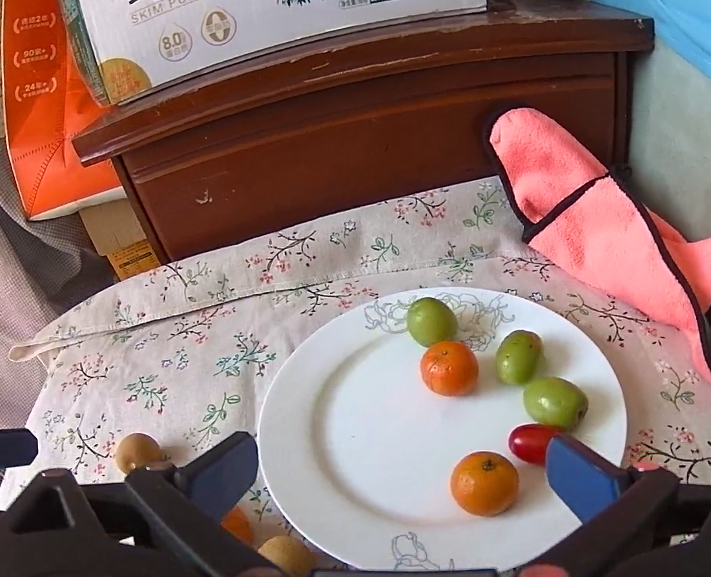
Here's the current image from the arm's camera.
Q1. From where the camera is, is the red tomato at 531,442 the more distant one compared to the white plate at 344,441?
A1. Nope

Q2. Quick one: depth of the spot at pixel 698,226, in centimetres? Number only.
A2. 30.7

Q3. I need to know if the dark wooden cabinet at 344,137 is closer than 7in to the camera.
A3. Nope

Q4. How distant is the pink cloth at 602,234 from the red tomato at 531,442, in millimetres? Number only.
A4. 194

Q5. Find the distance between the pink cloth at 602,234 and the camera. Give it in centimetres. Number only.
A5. 33.1

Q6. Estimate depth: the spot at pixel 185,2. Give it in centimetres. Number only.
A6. 34.2

